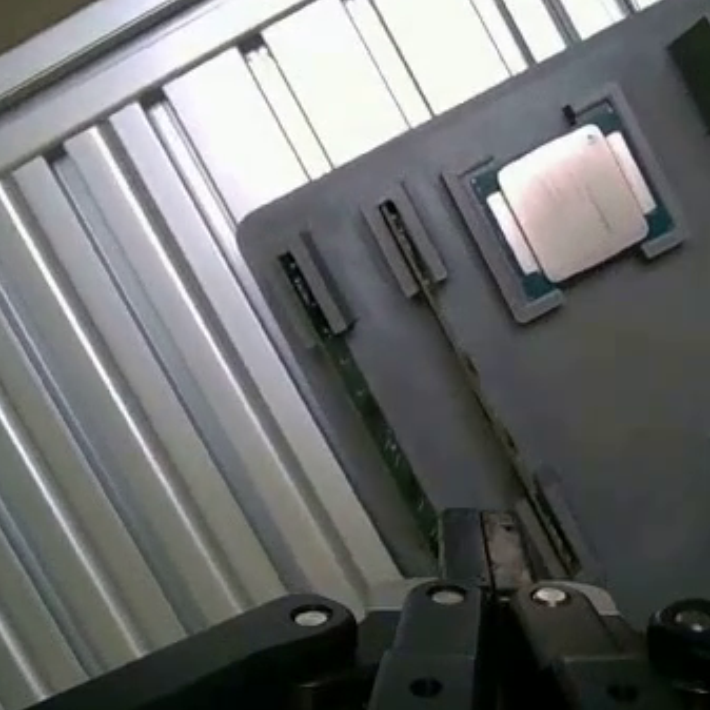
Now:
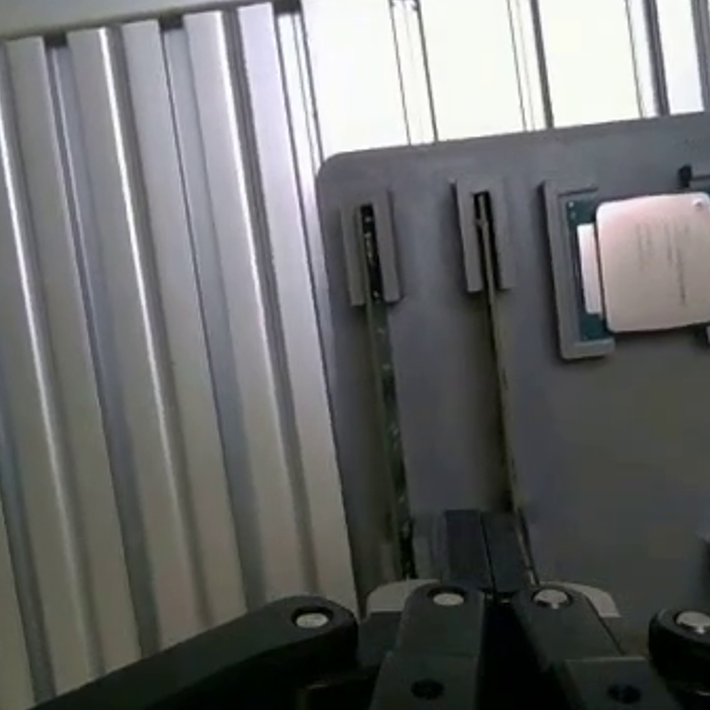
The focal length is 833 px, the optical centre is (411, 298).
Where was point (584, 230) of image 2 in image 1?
[494, 200]
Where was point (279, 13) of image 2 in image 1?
[148, 108]
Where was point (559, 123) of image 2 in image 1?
[438, 109]
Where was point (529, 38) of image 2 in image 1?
[382, 43]
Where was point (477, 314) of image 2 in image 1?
[425, 313]
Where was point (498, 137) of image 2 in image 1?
[386, 145]
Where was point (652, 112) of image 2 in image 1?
[520, 67]
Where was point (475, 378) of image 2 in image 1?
[448, 371]
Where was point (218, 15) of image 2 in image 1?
[94, 131]
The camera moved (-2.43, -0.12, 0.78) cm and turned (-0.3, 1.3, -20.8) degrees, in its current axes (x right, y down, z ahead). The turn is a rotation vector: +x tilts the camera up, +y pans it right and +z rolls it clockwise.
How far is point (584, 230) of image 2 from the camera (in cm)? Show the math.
Match in image 1: (494, 200)
Lens distortion: small
Without the rotation = (494, 200) rotated by (0.3, -1.3, 20.8) degrees = (505, 228)
Parallax in x = 505 - 584 = -79 px
Pixels from centre = 505 - 411 = 94 px
Depth = (focal length · move right - pixels from centre · move ahead) / parallax = (833 · (-2.43) - 94 · 0.78) / (-79) = (-2024.19 - 73.32) / (-79) = -2097.51 / (-79) = 26.6 cm
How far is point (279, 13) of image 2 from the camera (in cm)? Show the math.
Match in image 1: (148, 108)
Lens distortion: small
Without the rotation = (148, 108) rotated by (0.3, -1.3, 20.8) degrees = (213, 17)
Parallax in x = 213 - 279 = -66 px
Pixels from centre = 213 - 411 = -198 px
Depth = (focal length · move right - pixels from centre · move ahead) / parallax = (833 · (-2.43) - (-198) · 0.78) / (-66) = (-2024.19 - (-154.44)) / (-66) = -1869.75 / (-66) = 28.3 cm
